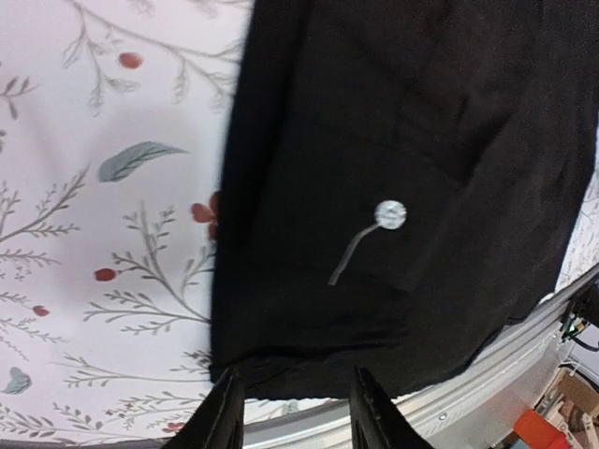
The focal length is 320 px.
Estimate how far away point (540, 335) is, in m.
0.34
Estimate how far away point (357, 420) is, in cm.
8.1
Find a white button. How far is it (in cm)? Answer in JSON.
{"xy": [389, 214], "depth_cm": 12.4}
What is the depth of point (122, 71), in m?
0.09
